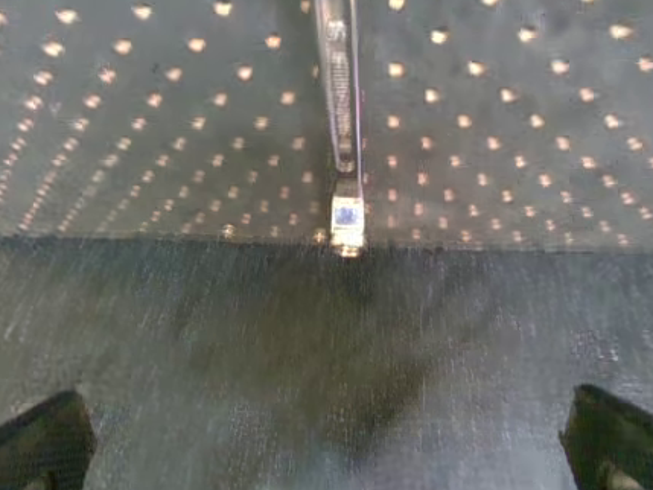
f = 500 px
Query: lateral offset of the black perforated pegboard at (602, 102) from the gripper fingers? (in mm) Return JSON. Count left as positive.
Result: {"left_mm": -92}
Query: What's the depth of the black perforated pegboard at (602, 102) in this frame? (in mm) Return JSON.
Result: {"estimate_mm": 169}
